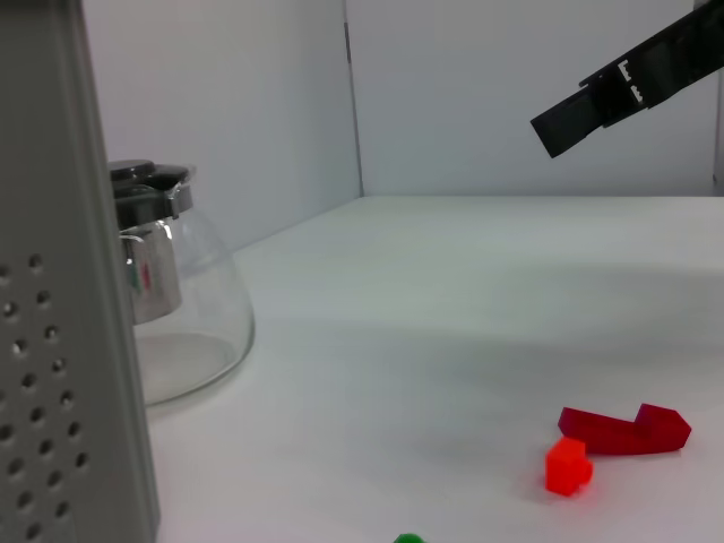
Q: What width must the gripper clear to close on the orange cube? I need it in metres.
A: 0.018
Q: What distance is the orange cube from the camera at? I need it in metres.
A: 0.258
